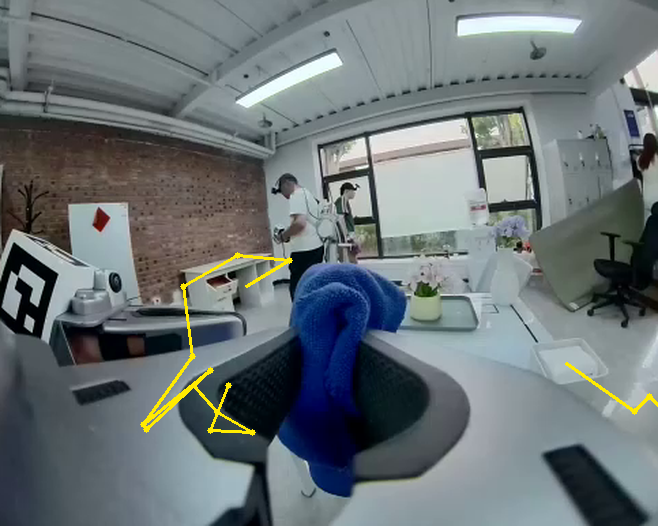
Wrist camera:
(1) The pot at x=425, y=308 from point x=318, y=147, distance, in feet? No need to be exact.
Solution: 12 ft
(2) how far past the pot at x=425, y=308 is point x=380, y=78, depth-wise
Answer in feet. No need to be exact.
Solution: 4 ft
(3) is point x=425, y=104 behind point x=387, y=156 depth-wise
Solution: no
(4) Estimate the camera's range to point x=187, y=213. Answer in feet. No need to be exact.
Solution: 8 ft
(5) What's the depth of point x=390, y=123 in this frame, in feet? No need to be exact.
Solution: 9 ft
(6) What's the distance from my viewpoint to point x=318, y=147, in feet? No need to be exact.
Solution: 11 ft
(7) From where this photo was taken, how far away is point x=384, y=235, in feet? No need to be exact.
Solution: 11 ft
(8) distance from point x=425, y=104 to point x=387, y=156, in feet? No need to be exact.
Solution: 3 ft
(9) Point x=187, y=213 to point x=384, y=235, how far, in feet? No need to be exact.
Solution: 10 ft
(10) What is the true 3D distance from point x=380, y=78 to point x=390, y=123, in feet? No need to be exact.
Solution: 3 ft
